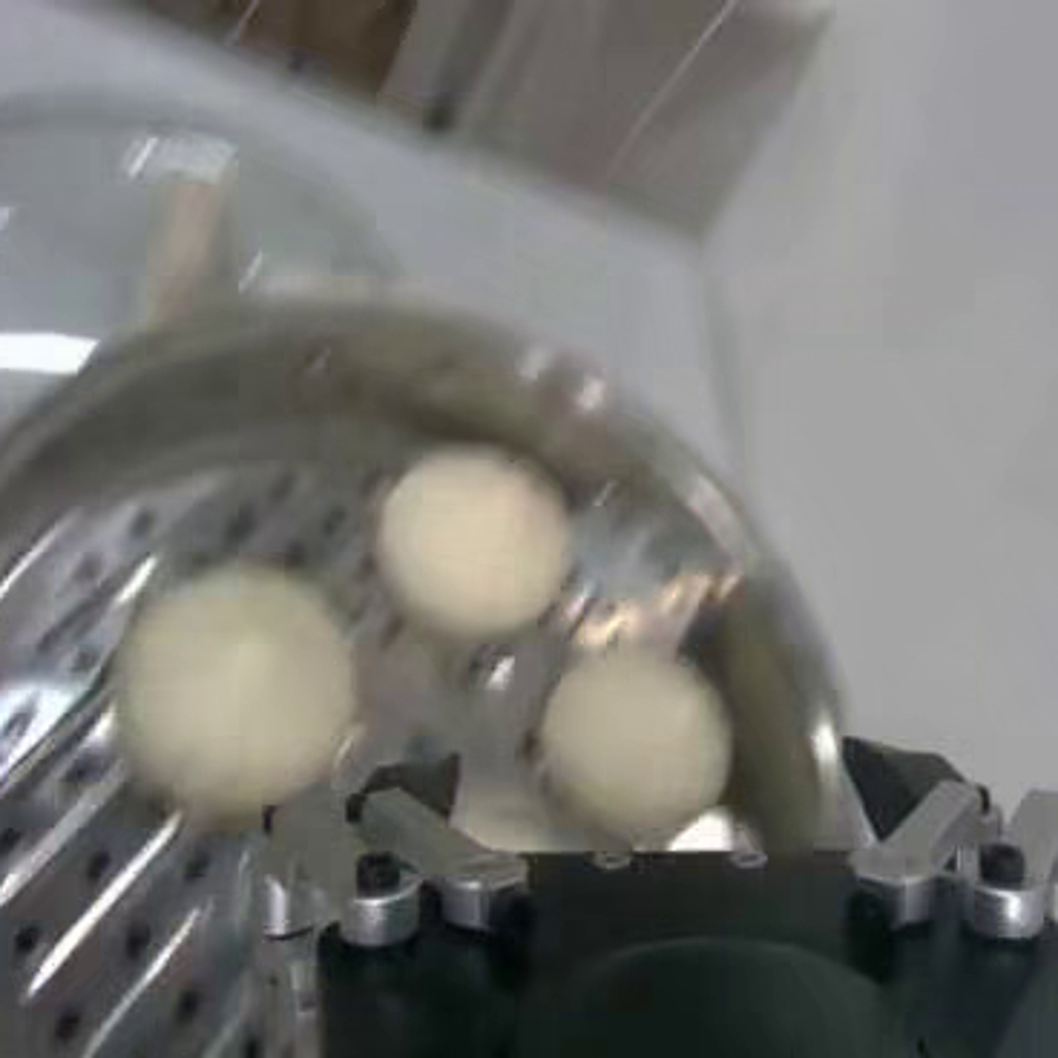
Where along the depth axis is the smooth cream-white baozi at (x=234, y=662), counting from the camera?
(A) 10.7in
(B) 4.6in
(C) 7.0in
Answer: A
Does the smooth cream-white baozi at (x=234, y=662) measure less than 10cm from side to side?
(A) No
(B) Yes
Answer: B
